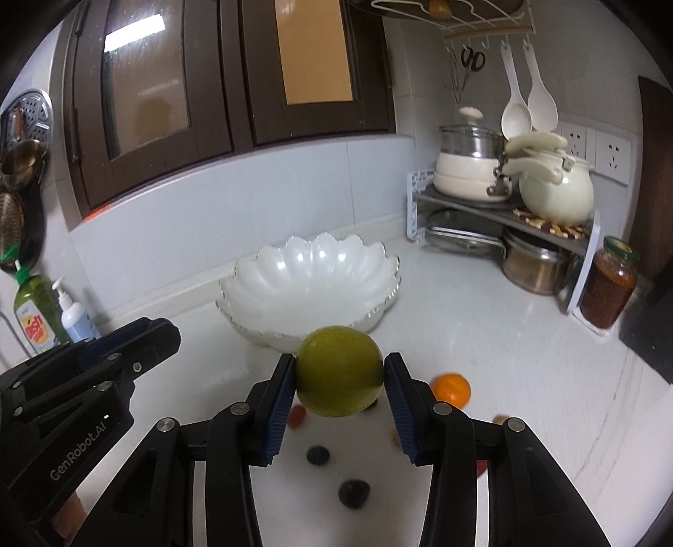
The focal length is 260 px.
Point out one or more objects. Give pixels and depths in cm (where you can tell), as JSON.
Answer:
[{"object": "pot rack", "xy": [506, 214], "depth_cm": 37.9}, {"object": "sauce jar", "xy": [607, 282]}, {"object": "bowl", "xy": [274, 324], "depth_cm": 38.9}, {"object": "large green fruit", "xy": [340, 370], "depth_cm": 10.5}]

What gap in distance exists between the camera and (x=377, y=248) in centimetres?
44.3

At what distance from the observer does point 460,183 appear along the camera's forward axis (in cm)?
42.1

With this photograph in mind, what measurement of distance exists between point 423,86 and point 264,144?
1.341 ft

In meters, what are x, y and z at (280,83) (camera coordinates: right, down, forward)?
(-0.124, -0.423, 0.398)

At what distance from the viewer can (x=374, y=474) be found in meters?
0.20

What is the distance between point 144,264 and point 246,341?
257 mm

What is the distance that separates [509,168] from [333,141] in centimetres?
34.3

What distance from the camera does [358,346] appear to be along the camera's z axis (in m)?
0.11

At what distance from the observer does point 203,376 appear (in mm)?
315

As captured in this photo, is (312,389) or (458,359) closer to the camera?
(312,389)

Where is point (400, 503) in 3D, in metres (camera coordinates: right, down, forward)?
(0.053, 0.192, 0.168)

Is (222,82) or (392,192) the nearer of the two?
(222,82)

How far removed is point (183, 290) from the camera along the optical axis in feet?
1.45

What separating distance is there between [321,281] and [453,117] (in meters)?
0.57

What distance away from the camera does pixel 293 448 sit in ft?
0.75

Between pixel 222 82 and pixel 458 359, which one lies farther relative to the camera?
pixel 222 82

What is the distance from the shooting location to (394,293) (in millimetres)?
332
